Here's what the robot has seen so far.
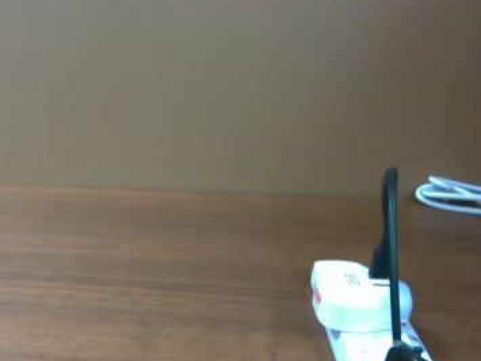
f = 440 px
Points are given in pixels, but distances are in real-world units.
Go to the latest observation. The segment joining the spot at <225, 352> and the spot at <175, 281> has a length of 4 in.
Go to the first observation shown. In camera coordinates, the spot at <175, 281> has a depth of 17 in.
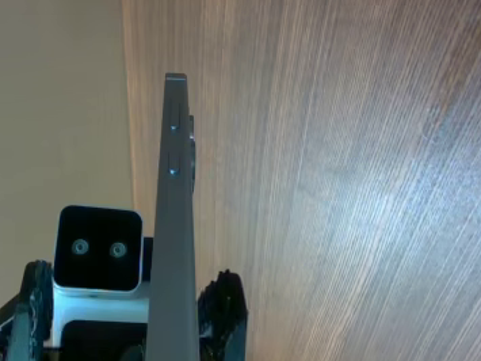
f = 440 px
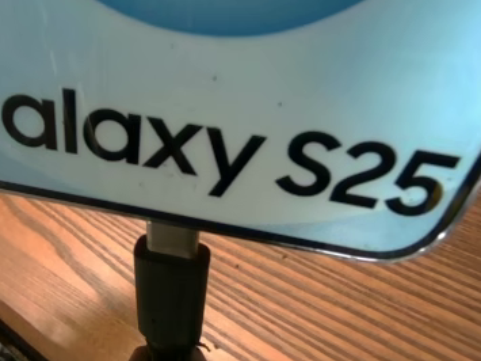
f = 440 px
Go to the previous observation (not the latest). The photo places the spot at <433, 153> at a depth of 15 in.
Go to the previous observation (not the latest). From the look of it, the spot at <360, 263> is 18 in from the camera.
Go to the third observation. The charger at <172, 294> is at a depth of 3 in.
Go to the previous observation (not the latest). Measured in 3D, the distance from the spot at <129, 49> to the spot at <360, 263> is 15 in.
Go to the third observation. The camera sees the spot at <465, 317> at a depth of 10 in.
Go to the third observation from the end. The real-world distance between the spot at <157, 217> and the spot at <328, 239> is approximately 8 in.
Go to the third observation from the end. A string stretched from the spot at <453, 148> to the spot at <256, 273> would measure 14 in.
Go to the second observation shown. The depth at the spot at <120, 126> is 25 in.
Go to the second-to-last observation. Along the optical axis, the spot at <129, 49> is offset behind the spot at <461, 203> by 8 in.
